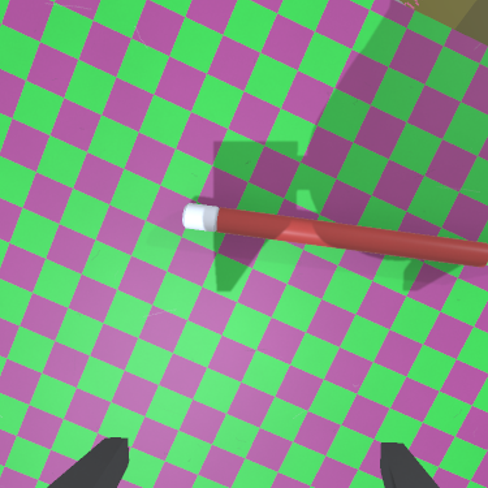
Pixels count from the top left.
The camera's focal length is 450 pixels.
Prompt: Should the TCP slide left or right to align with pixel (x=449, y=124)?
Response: right

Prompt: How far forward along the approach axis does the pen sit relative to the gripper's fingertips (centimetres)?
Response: 5.9 centimeters

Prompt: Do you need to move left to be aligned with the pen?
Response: no

